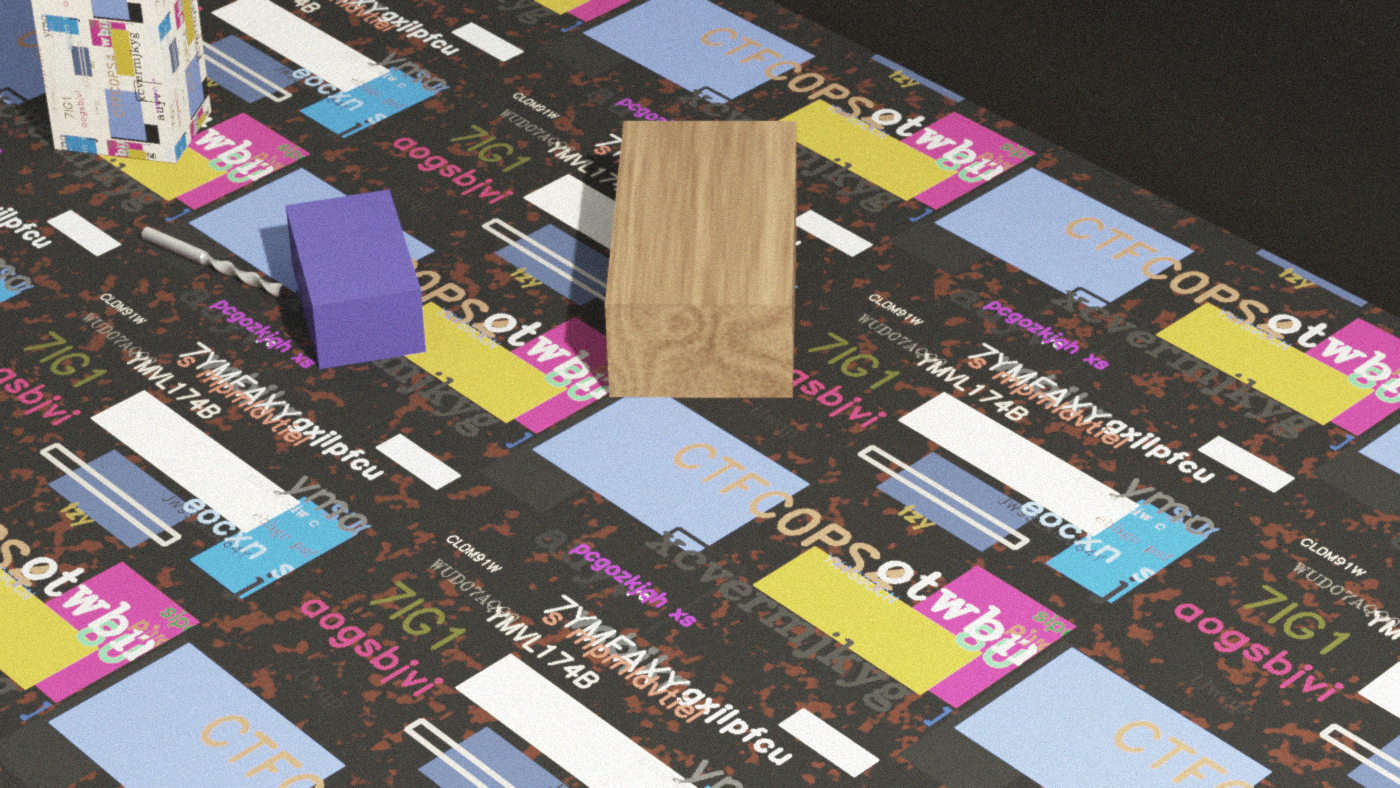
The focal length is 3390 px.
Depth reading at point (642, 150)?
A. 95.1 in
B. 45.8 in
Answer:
B. 45.8 in
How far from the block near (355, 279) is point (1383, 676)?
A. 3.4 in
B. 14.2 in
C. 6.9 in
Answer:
B. 14.2 in
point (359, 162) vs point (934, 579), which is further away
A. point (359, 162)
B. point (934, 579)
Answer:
A. point (359, 162)
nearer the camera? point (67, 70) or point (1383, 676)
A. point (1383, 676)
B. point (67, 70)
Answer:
A. point (1383, 676)
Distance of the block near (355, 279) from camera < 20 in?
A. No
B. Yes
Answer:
A. No
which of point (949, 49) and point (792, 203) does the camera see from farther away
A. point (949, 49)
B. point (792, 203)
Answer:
A. point (949, 49)
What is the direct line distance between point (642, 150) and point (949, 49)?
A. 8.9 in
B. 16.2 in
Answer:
A. 8.9 in
